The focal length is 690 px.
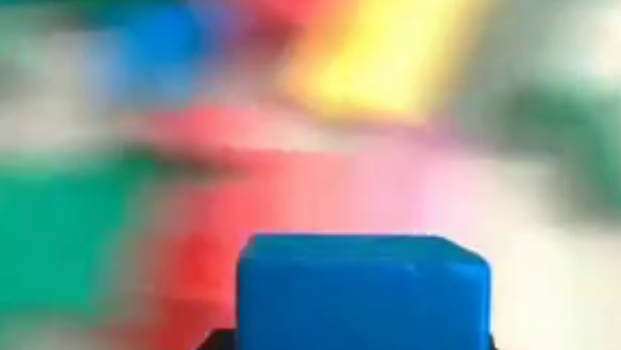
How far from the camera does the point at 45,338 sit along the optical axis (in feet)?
0.754

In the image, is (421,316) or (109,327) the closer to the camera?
(421,316)

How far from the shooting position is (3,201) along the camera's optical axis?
23.5 cm

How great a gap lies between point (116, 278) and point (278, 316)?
0.178 m

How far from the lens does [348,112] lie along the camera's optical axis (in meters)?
0.279

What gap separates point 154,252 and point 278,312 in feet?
0.586

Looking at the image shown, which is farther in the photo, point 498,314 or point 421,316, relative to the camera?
point 498,314

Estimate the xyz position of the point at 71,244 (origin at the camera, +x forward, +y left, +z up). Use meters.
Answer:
(0.238, 0.083, -0.024)

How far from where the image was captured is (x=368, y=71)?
28.6 cm

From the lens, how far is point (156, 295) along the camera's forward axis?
0.242 meters

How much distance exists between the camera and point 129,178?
24.9 cm

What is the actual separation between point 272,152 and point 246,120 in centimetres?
1.6

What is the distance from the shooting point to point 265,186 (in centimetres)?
26.3

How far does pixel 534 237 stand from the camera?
11.53 inches

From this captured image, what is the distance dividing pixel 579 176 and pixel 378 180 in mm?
94

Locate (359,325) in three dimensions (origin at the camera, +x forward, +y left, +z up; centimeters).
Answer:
(7.6, -0.5, -1.7)

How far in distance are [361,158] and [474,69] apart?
6.7cm

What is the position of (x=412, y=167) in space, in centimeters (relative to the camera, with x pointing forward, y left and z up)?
(28.3, -4.1, 0.2)

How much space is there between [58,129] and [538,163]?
19.5cm

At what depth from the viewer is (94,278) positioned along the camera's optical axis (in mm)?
238

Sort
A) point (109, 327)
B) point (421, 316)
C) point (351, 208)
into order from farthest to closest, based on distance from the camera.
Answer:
point (351, 208) > point (109, 327) > point (421, 316)

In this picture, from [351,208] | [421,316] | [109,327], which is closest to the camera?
[421,316]
